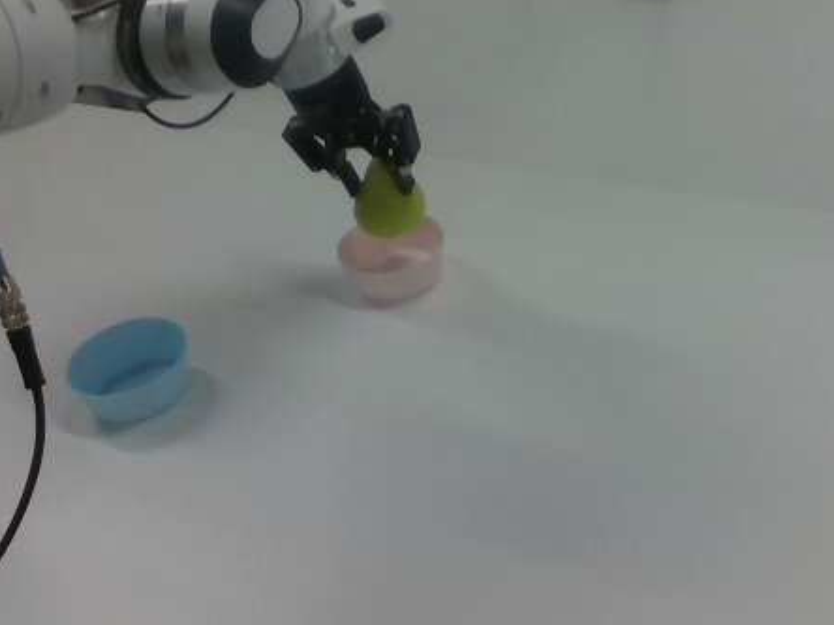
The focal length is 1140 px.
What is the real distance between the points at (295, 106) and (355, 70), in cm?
6.7
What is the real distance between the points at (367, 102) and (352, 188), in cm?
12.7
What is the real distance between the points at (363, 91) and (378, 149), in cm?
6.5
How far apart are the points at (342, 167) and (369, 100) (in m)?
0.11
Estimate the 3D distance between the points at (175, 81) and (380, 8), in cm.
21.0
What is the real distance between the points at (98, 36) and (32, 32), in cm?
22.9
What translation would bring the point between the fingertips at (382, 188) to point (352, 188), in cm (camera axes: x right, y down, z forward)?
-3.2, 0.0, -0.2
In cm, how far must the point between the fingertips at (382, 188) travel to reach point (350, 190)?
3.4
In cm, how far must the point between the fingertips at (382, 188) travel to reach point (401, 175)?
4.3
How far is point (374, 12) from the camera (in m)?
1.06
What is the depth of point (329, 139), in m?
1.14
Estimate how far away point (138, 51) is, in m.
0.95
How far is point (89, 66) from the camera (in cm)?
93.6
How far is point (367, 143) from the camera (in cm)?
113.4
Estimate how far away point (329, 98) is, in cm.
107.9
